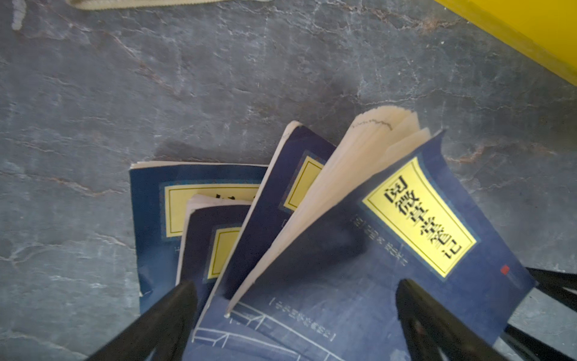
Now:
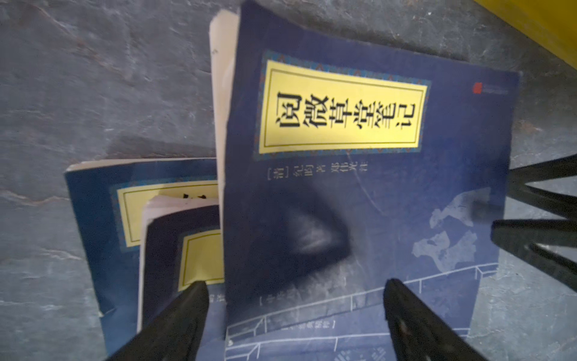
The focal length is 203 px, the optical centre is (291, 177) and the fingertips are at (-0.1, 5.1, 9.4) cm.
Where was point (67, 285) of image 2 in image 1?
[112, 267]
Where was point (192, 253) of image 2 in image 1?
[221, 245]
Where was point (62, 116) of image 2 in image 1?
[122, 123]
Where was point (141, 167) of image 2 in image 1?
[185, 168]
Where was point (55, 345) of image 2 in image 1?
[96, 320]
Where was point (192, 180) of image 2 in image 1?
[224, 182]
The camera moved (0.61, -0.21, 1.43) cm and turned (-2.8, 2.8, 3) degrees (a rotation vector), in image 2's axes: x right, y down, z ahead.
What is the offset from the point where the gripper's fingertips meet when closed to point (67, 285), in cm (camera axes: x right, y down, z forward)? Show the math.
Same point in image 1: (112, 267)
Lens distortion: small
Corrected for the turn = (112, 267) rotated by (2.8, -2.8, -3) degrees = (103, 269)
Disparity in x = 103 - 67 = 36 px
Pixels from centre = 103 - 291 = -188 px
Depth = (focal length * move right - pixels from centre * move ahead) / disparity = (203 * 0.61 - (-188) * 1.43) / 36 = (123.83 - (-268.84)) / 36 = 392.67 / 36 = 10.9 cm
Right of the camera ~ -12.1 cm
Down from the camera ~ 5.4 cm
From the fingertips = (right, down, depth) - fingertips = (-12.1, 5.4, 10.9) - (-0.1, 5.1, 9.4) = (-12.0, 0.3, 1.5) cm
Between the fingers? no
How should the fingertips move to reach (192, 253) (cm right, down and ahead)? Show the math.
Same point in image 1: (221, 245)
Lens distortion: small
Corrected for the turn = (221, 245) rotated by (2.8, -2.8, -3) degrees = (214, 239)
Disparity in x = 214 - 192 = 22 px
Pixels from centre = 214 - 291 = -77 px
Depth = (focal length * move right - pixels from centre * move ahead) / disparity = (203 * 0.61 - (-77) * 1.43) / 22 = (123.83 - (-110.11)) / 22 = 233.94 / 22 = 10.6 cm
Right of the camera ~ -5.2 cm
Down from the camera ~ 3.7 cm
From the fingertips = (right, down, depth) - fingertips = (-5.2, 3.7, 10.6) - (-0.1, 5.1, 9.4) = (-5.1, -1.4, 1.2) cm
Between the fingers? no
